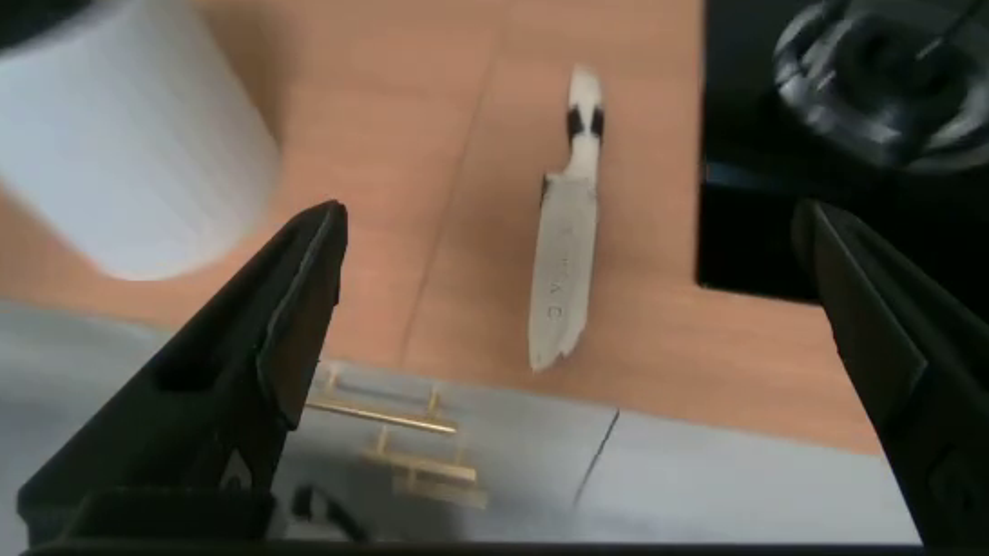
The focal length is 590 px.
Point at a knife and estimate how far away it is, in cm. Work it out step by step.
Pixel: (566, 239)
Edges: (540, 217), (596, 223)
Size in pixels = sqrt((596 - 540)^2 + (223 - 217)^2) = 56 px
Real size: about 4.0 cm
Distance = focal length * real size / size in pixels = 590 * 4.0 / 56 = 42.1 cm
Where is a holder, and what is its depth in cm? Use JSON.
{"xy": [107, 104], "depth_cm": 31.3}
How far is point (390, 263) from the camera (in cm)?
42.3
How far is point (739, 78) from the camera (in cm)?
50.7
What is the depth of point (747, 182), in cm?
45.6
